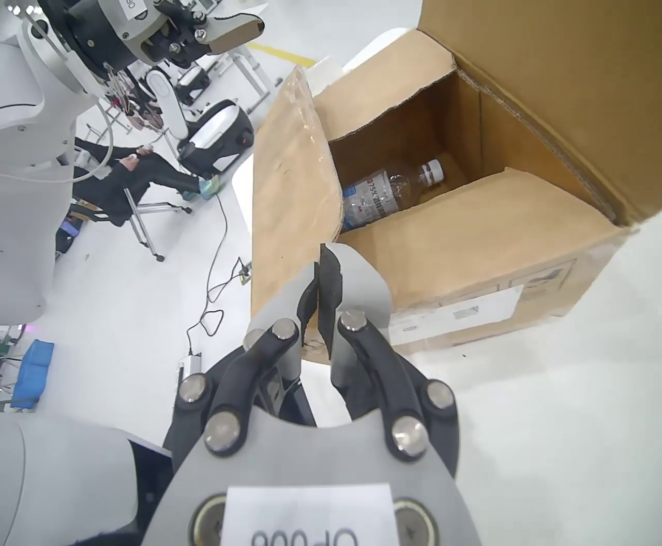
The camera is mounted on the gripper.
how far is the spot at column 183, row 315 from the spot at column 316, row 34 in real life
approx. 2.97 meters
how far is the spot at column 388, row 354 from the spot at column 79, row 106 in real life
approx. 0.33 meters
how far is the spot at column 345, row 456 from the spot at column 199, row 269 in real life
approx. 1.88 meters
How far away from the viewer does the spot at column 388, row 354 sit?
approx. 0.07 meters
